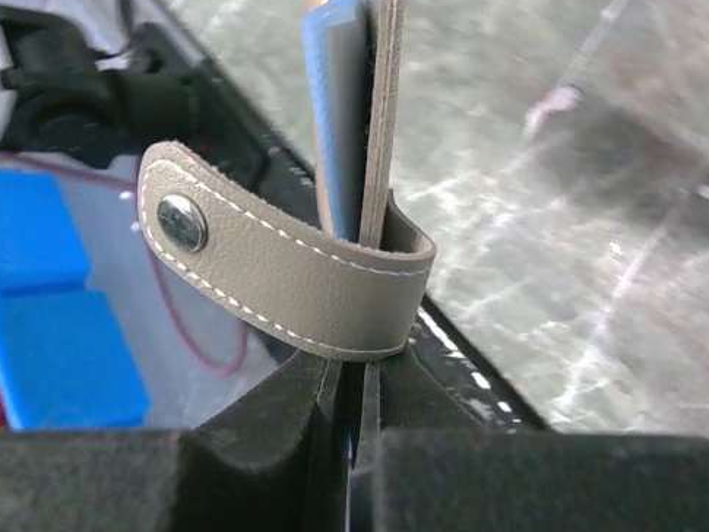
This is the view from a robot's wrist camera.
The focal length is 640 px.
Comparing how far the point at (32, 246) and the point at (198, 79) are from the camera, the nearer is the point at (198, 79).
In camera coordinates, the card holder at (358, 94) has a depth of 10.1 centimetres.
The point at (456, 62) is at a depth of 33.6 centimetres.
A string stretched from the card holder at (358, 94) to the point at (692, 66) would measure 21.7 centimetres.
